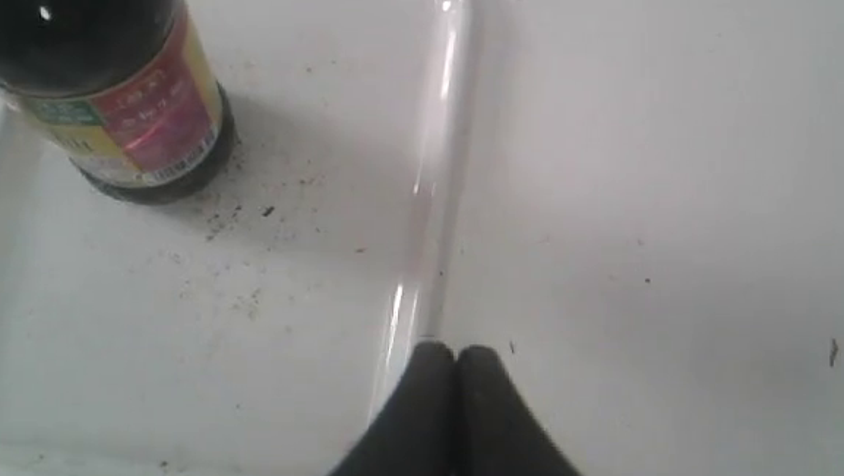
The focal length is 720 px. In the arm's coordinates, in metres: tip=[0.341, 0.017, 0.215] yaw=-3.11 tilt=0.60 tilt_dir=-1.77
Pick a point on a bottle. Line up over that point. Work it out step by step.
Bottle: pixel (98, 59)
Going straight down, the gripper lands at: (372, 388)
Error right in the picture ≈ -0.080 m
Error up in the picture ≈ 0.081 m
Picture right, in the arm's axes = (cos(yaw), sin(yaw)) = (cos(-3.11), sin(-3.11)) = (-1.000, -0.032)
Picture up, in the arm's axes = (-sin(yaw), cos(yaw)) = (0.032, -1.000)
Move = error right · picture right + error up · picture up = -0.080 · (-1.000, -0.032) + 0.081 · (0.032, -1.000) = (0.083, -0.078) m
Target = tip + move = (0.341, 0.017) + (0.083, -0.078) = (0.424, -0.061) m
Length of the move = √(0.083² + (-0.078)²) = 0.114 m
Lined up to begin with (within 0.02 m)? 0.114 ≥ 0.02, so no
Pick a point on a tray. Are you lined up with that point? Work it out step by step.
Tray: pixel (202, 346)
Going straight down, the gripper lands at: (372, 388)
Error right in the picture ≈ -0.074 m
Error up in the picture ≈ 0.017 m
Picture right, in the arm's axes = (cos(yaw), sin(yaw)) = (cos(-3.11), sin(-3.11)) = (-1.000, -0.032)
Picture up, in the arm's axes = (-sin(yaw), cos(yaw)) = (0.032, -1.000)
Move = error right · picture right + error up · picture up = -0.074 · (-1.000, -0.032) + 0.017 · (0.032, -1.000) = (0.075, -0.015) m
Target = tip + move = (0.341, 0.017) + (0.075, -0.015) = (0.416, 0.002) m
Length of the move = √(0.075² + (-0.015)²) = 0.076 m
Lined up (within 0.02 m)? 0.076 ≥ 0.02, so no
